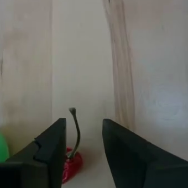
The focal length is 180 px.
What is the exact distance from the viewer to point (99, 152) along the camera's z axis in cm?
12.2

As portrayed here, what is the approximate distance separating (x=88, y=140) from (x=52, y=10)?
4.22 inches

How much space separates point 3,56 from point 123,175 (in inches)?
5.10

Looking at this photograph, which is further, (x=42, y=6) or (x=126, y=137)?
(x=42, y=6)

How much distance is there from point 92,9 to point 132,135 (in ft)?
0.334

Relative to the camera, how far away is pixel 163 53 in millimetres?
126

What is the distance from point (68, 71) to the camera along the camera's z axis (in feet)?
0.439

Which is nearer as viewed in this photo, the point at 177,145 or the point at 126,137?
the point at 126,137

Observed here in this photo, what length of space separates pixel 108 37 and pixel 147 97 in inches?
1.99

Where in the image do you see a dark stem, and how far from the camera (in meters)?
(78,138), 0.124 meters

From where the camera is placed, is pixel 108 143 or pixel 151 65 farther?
pixel 151 65

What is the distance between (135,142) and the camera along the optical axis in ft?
0.249

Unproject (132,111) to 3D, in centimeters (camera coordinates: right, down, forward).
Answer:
(2.5, 1.2, 12.3)

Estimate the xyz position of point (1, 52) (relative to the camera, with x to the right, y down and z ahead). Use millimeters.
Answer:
(-79, -36, 144)

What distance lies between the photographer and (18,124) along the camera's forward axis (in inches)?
5.22

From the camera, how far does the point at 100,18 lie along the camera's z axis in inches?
5.37

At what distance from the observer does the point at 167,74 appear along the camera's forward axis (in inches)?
4.88

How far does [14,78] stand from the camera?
0.139 meters
